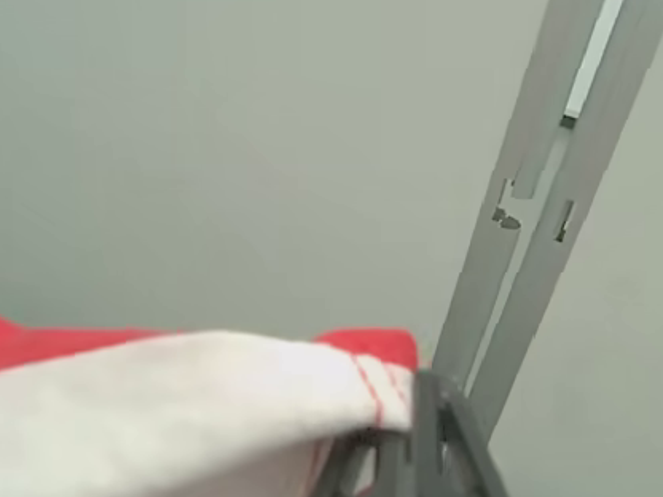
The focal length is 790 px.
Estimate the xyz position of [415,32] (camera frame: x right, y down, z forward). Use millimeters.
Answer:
(64, -161, 608)

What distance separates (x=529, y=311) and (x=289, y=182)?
232mm

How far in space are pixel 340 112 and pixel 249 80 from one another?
79 mm

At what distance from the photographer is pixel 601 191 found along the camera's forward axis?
605 mm

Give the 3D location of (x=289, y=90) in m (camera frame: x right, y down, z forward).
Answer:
(-0.032, -0.126, 0.654)

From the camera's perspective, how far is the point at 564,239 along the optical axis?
0.63m

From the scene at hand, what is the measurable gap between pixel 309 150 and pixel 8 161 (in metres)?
0.30

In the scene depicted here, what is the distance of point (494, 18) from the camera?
1.924ft

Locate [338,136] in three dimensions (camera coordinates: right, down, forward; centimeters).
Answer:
(0.7, -9.0, 65.6)

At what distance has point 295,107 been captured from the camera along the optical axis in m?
0.66

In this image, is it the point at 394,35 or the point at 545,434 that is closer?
the point at 394,35

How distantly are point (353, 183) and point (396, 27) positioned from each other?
0.13m

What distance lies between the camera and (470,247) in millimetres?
654

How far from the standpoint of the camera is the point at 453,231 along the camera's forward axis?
654 mm

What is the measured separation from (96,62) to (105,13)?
0.04m

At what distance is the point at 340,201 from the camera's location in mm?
675

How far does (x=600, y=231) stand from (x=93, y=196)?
17.89 inches

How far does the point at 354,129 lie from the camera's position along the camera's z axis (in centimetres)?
64.9

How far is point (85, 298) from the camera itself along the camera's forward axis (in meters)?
0.80
